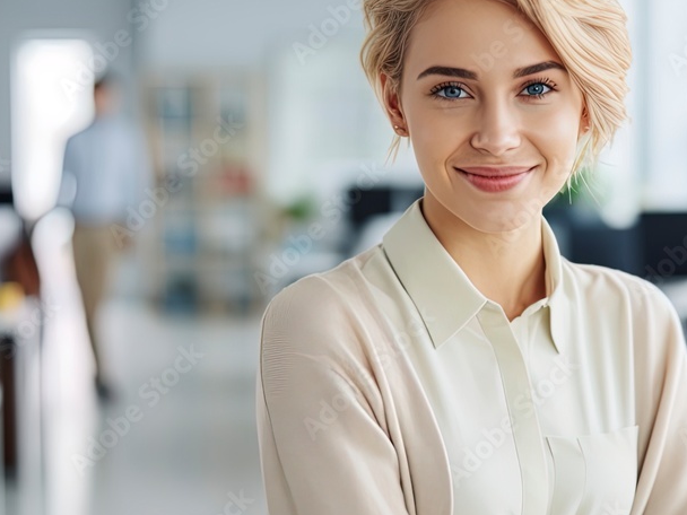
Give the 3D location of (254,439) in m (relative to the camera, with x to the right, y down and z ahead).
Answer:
(-0.48, 0.99, 5.70)

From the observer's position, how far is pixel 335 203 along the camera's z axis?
10.7 m

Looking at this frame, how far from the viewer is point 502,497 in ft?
3.83

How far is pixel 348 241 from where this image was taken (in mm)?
6999

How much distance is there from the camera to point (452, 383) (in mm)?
1195

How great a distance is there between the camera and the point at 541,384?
122cm

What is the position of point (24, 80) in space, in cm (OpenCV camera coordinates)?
(-360, -201, 1192)

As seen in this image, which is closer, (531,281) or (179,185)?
(531,281)

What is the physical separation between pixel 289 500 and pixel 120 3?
1140 centimetres

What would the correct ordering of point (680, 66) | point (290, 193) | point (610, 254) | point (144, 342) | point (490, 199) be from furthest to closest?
point (290, 193) → point (144, 342) → point (680, 66) → point (610, 254) → point (490, 199)

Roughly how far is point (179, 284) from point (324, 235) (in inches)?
65.8

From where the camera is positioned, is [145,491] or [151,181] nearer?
[145,491]

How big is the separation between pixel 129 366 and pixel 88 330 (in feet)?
4.79

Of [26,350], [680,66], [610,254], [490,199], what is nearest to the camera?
[490,199]

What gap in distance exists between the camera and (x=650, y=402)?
1254 millimetres

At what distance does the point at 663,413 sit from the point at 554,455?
0.16 metres

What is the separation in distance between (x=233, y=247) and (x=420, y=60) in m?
9.88

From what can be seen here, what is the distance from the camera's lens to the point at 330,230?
10.5 meters

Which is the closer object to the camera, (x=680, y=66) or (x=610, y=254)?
(x=610, y=254)

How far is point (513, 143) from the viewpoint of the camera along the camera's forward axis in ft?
3.67

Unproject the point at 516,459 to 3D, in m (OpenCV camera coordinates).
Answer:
(0.20, 0.23, 1.19)

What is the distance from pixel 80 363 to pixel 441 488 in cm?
757

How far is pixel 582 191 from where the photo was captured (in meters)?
6.49
